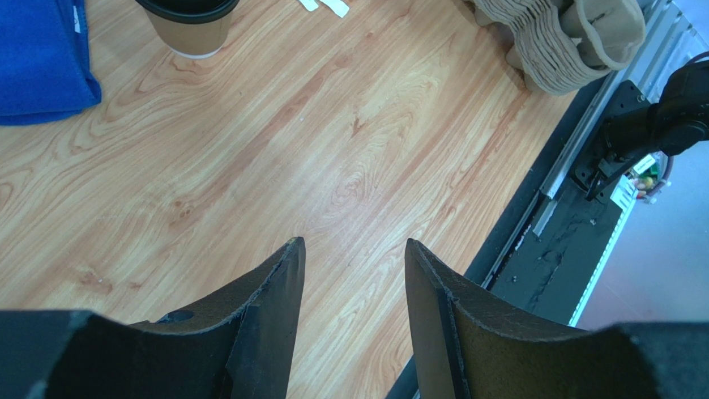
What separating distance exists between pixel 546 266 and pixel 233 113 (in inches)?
16.13

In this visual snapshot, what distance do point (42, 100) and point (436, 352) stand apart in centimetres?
35.0

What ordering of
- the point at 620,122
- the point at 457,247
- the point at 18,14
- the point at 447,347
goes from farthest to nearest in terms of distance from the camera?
the point at 620,122
the point at 457,247
the point at 18,14
the point at 447,347

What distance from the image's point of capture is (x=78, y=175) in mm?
314

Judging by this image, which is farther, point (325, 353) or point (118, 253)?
point (325, 353)

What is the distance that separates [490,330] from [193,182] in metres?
0.333

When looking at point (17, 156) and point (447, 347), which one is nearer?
point (447, 347)

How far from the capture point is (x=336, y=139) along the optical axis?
0.395m

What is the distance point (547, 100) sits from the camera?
50.2 cm

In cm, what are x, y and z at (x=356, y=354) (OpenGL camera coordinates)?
(0.2, -15.8, -37.1)

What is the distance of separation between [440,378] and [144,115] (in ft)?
1.147

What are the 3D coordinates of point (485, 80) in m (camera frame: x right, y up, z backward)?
(0.168, 0.152, -0.471)

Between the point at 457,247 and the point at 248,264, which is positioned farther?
the point at 457,247

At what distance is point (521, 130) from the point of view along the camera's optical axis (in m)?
0.480

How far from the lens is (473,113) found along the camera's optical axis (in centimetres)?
45.8

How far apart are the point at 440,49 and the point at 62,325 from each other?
1.587 feet

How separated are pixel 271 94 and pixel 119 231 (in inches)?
7.48

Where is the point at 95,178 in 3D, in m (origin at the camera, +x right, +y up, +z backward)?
(-0.225, 0.018, -0.318)

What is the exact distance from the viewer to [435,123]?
43.8cm

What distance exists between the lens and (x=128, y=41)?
0.340 meters

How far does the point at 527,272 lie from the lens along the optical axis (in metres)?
0.450

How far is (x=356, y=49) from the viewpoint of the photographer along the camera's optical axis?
416mm

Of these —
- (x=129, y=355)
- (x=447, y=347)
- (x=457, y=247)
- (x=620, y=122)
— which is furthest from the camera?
(x=620, y=122)
